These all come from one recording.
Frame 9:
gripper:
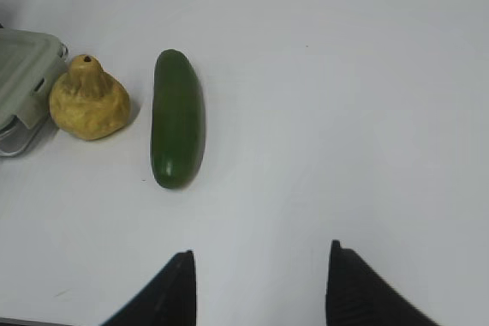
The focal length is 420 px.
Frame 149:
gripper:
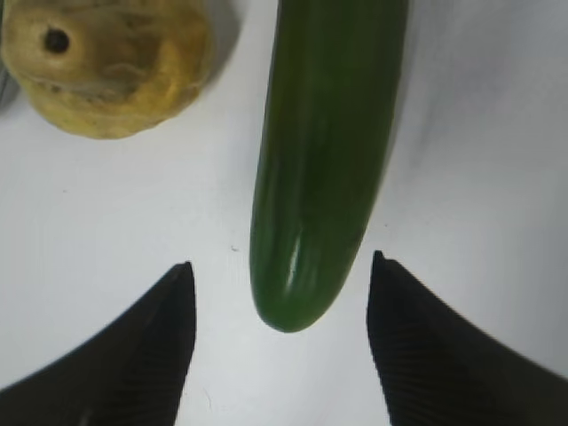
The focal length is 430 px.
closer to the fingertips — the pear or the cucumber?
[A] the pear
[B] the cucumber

[B] the cucumber

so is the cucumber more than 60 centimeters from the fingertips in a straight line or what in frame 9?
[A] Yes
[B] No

[B] No

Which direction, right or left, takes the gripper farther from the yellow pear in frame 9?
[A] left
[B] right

[B] right

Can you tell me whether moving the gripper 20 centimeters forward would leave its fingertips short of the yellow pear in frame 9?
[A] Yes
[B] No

[A] Yes

